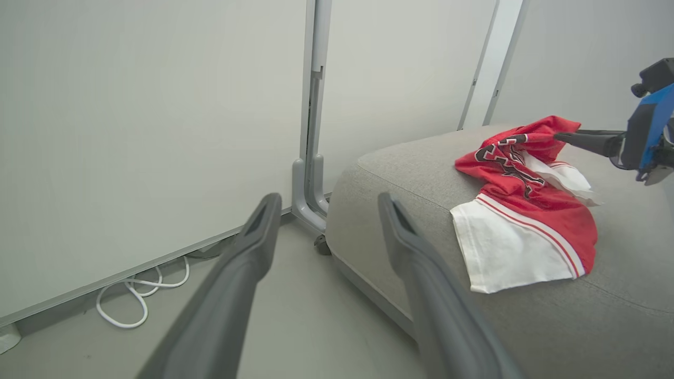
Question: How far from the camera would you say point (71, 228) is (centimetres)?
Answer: 44.8

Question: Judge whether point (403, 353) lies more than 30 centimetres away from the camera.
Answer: yes

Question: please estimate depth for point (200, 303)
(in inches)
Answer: 2.4

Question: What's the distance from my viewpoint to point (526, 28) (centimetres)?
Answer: 111.8

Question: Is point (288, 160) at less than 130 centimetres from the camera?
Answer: yes

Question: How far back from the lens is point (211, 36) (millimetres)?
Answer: 489

